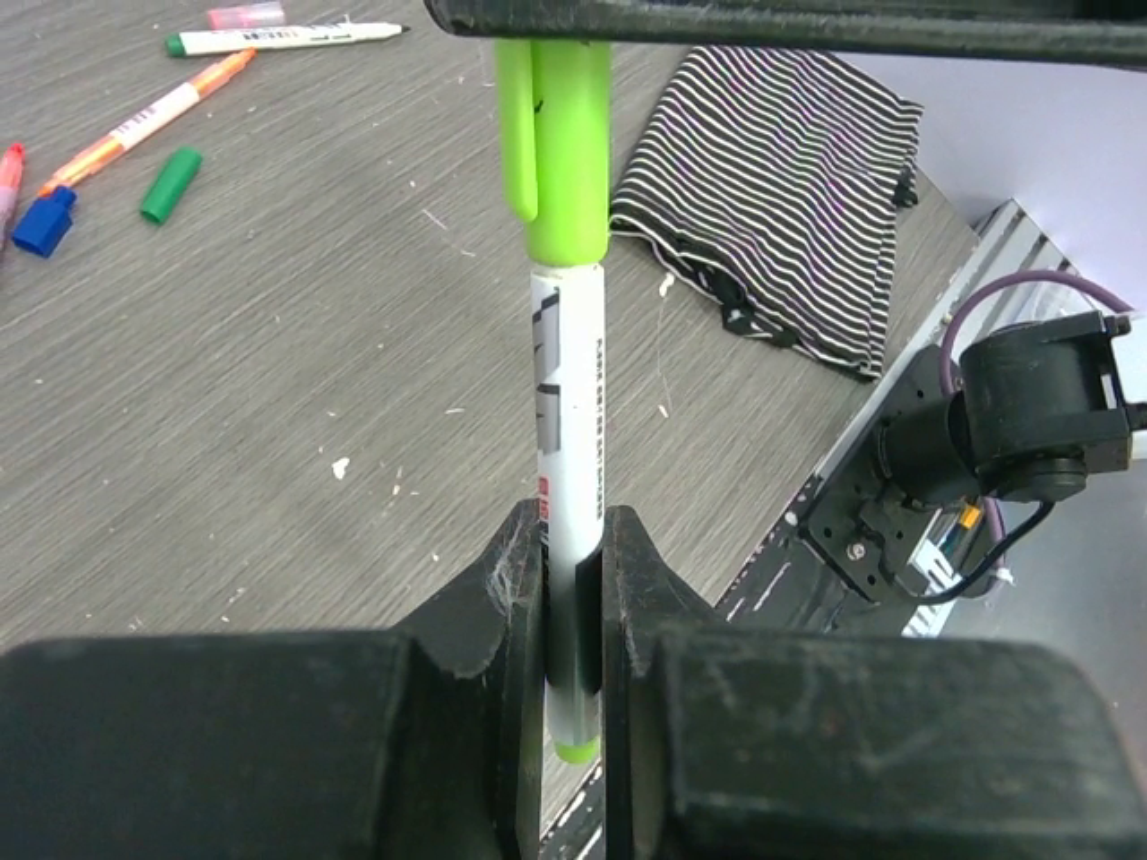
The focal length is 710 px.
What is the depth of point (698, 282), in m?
0.450
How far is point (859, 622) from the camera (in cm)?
41.9
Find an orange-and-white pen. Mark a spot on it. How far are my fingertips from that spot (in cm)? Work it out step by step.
Where the fingertips would meet: pixel (564, 513), depth: about 14.9 cm
Orange-and-white pen: pixel (189, 94), depth: about 35.5 cm
Forward = object depth - fingertip depth = 35.5 - 14.9 = 20.6 cm
Right of the fingertips: about -19.5 cm
Down from the fingertips: about -19.0 cm
Distance = sqrt(forward^2 + right^2 + down^2) = sqrt(20.6^2 + (-19.5)^2 + (-19.0)^2) = 34.1 cm
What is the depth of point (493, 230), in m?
0.409
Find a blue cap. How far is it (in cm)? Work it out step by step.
Position in the image: (45, 223)
Edges: (27, 250), (70, 188)
Size in the image = sqrt((70 - 27)^2 + (250 - 188)^2) = 75 px
True size: about 3.5 cm
Distance = focal length * true size / size in the image = 710 * 3.5 / 75 = 33.1 cm
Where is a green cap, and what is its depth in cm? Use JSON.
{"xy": [181, 169], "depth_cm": 34.0}
